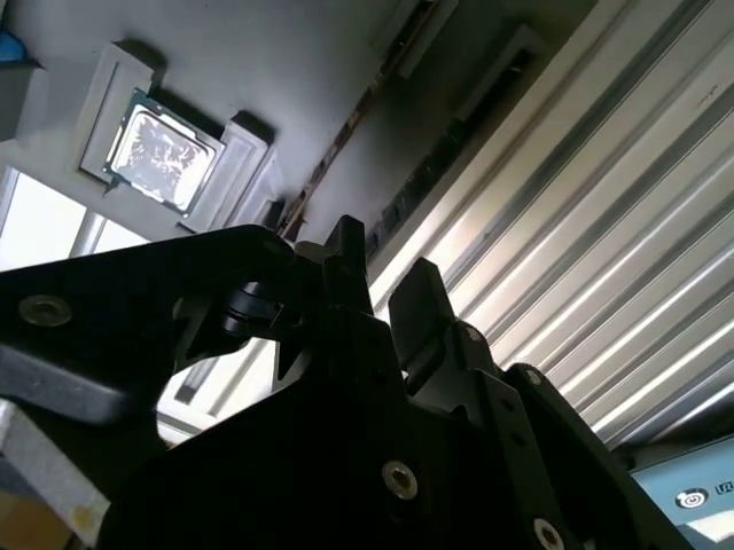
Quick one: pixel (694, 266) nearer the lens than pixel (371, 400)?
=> No.
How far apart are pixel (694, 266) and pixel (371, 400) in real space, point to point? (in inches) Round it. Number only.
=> 9
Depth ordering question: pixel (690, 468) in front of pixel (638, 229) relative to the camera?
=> No.
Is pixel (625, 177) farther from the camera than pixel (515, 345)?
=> No.
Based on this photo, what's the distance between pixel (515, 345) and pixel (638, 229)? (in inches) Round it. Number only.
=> 3
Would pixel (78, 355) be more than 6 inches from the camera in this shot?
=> No.
